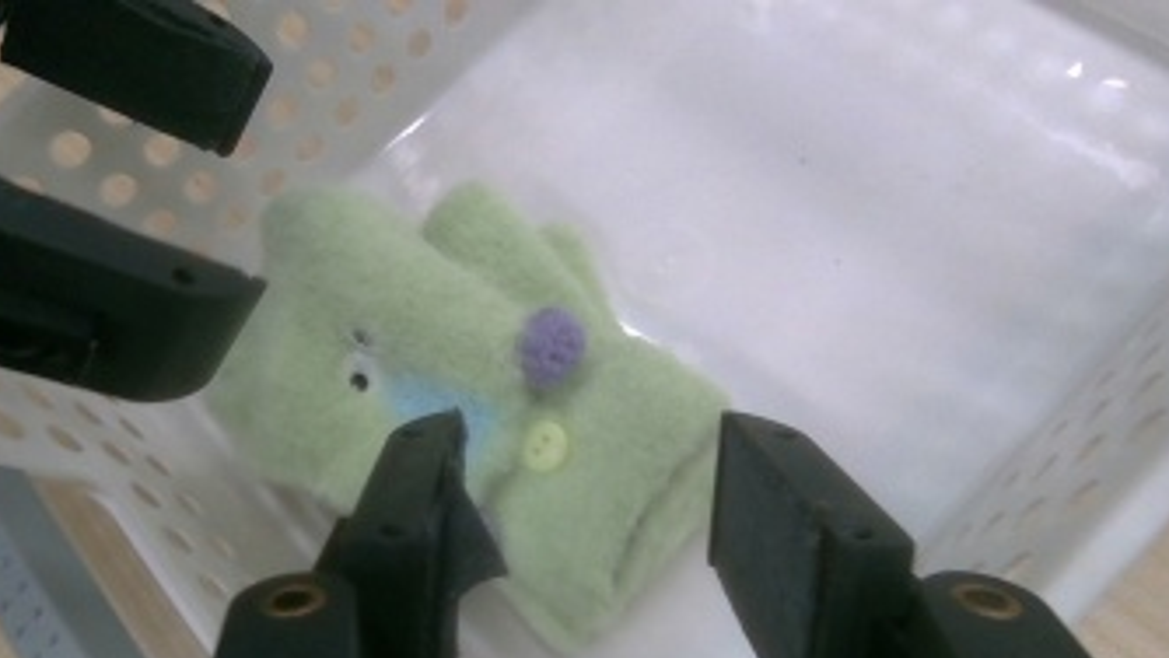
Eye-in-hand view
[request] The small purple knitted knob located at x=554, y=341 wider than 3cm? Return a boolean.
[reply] false
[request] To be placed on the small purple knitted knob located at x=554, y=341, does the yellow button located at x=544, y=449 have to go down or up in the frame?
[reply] up
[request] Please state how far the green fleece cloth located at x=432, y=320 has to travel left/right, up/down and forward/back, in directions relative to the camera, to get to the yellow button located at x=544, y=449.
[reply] 2.3cm right, 2.7cm down, 0.8cm forward
